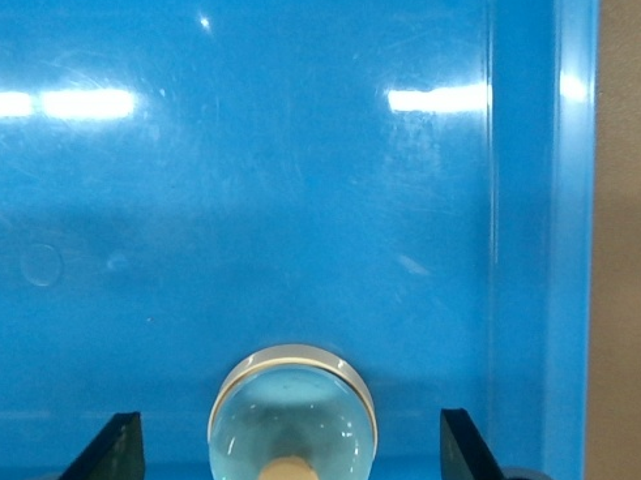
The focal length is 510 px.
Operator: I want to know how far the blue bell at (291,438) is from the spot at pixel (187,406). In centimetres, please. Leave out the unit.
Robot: 5.6
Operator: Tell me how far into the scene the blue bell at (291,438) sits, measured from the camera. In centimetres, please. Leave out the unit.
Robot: 16.8
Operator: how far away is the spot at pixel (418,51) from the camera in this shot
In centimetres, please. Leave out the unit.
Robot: 18.0
